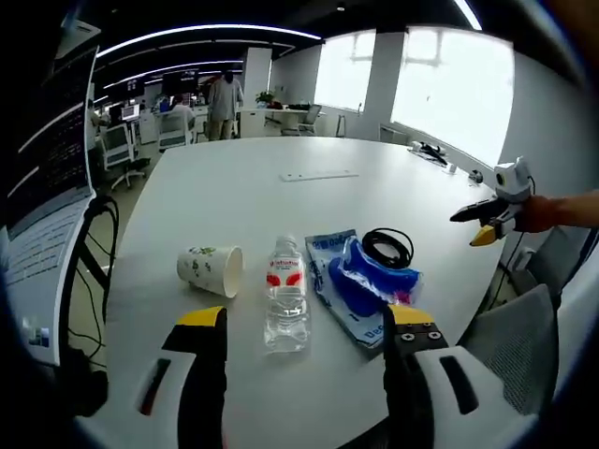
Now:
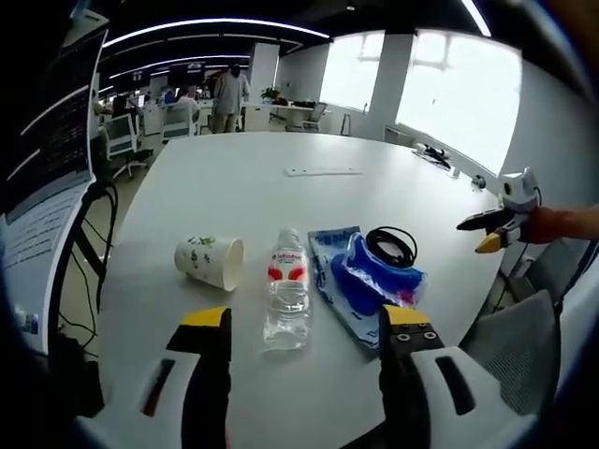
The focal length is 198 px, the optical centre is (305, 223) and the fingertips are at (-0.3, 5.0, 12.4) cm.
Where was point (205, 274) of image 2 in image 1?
[206, 282]
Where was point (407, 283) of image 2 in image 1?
[404, 284]
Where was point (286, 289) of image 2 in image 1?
[285, 294]
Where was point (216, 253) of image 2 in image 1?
[216, 262]
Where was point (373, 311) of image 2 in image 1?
[371, 311]
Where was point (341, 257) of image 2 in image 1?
[337, 261]
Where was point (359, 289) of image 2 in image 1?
[356, 291]
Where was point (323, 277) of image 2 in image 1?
[320, 281]
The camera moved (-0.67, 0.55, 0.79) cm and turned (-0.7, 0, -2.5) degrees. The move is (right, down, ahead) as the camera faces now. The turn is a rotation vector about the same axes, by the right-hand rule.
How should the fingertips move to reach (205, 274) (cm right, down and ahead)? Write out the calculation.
In image 1: (206, 282)
Lens distortion: too large to triangulate
Estimated depth: about 20.8 cm
Right of the camera: about -12.0 cm
Down from the camera: about 6.1 cm
From the fingertips = (right, down, depth) - fingertips = (-12.0, 6.1, 20.8) - (-0.3, 5.0, 12.4) = (-11.7, 1.1, 8.4) cm
Would closing now pinch that exact spot? no
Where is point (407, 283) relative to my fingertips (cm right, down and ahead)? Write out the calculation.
In image 1: (404, 284)
Lens distortion: too large to triangulate
Estimated depth: about 25.6 cm
Right of the camera: about 15.1 cm
Down from the camera: about 9.0 cm
From the fingertips = (right, down, depth) - fingertips = (15.1, 9.0, 25.6) - (-0.3, 5.0, 12.4) = (15.4, 4.0, 13.2) cm
Would closing now pinch that exact spot? no
